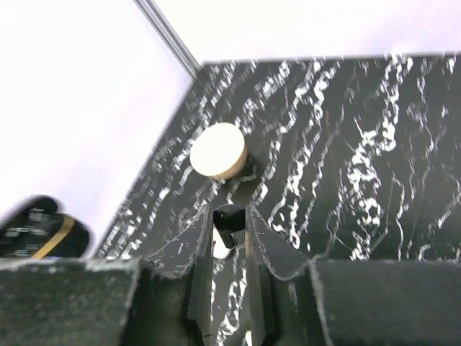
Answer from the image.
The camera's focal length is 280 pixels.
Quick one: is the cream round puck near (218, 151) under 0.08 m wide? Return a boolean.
false

